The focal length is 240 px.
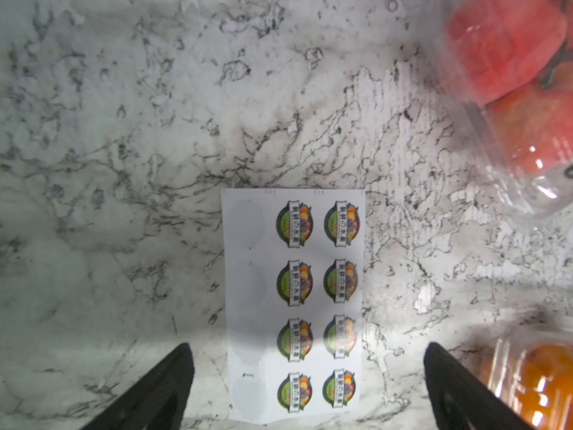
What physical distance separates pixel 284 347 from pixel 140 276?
81 mm

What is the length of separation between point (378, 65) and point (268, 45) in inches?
2.12

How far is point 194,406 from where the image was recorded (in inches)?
5.20

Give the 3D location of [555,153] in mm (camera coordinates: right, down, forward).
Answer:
(102, -22, 84)

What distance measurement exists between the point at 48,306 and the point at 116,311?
0.104 ft

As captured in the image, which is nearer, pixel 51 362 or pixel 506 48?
pixel 506 48

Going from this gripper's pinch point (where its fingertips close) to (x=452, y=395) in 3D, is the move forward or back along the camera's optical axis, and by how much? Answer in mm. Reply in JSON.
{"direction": "back", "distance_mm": 26}

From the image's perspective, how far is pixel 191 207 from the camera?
0.12 metres

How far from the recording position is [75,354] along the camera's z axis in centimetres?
12.9

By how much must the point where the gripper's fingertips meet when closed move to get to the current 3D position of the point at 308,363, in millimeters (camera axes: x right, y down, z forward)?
(5, 24, 36)

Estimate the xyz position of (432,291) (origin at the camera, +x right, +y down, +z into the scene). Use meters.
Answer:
(0.080, 0.040, 0.126)

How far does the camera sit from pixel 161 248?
124 millimetres

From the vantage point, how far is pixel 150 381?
3.19 inches

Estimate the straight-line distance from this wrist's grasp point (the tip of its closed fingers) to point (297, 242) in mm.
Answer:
49

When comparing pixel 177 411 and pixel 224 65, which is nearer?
pixel 177 411

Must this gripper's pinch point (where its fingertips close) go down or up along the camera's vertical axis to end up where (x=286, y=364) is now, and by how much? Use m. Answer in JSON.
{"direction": "down", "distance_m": 0.024}

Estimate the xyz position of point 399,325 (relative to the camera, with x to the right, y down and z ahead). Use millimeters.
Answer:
(63, 57, 128)

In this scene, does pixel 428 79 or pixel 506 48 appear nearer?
pixel 506 48

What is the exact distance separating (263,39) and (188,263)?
0.11m

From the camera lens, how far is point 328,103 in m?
0.12

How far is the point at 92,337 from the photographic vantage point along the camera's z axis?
12.8cm

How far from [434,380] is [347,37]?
140mm

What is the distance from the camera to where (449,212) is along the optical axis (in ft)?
0.40

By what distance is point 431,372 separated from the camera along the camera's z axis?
3.13 inches

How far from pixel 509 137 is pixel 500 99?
0.046 feet
